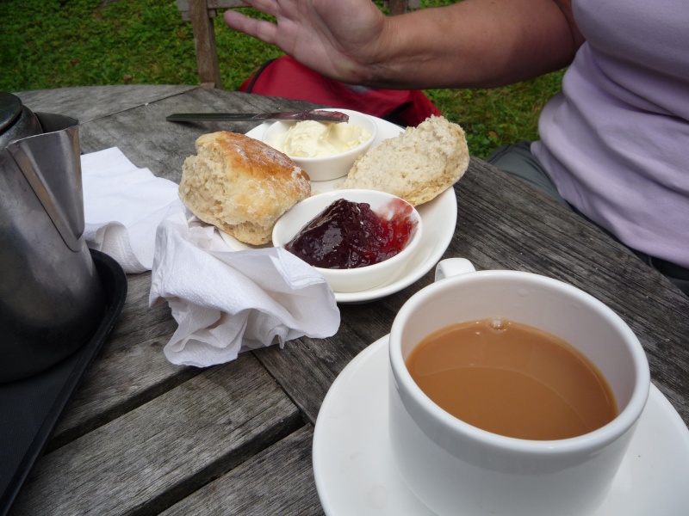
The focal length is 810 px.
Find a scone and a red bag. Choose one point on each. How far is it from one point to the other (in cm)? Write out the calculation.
Scone: at (241, 184), depth ≈ 60.9 cm
Red bag: at (338, 92), depth ≈ 96.0 cm
Offset in the image plane ≈ 15.8 cm
Depth offset = 96.0 − 60.9 = 35.1 cm
Total distance = √(offset in the image plane² + depth offset²) = √(15.8² + 35.1²) = 38.5 cm
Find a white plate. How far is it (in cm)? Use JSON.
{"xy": [427, 211], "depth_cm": 65.6}
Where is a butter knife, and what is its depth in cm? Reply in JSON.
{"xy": [260, 116], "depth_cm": 76.1}
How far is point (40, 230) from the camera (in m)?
0.491
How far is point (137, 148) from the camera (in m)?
0.758
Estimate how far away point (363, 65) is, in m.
0.897
